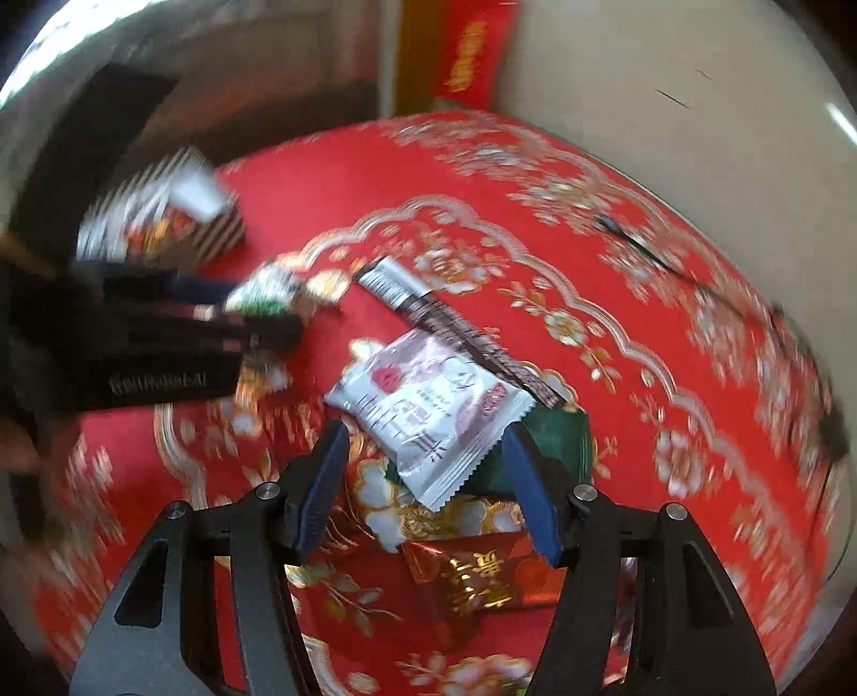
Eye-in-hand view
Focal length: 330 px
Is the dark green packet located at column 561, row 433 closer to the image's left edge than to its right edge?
No.
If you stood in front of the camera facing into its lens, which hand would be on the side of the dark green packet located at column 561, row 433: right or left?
Left.
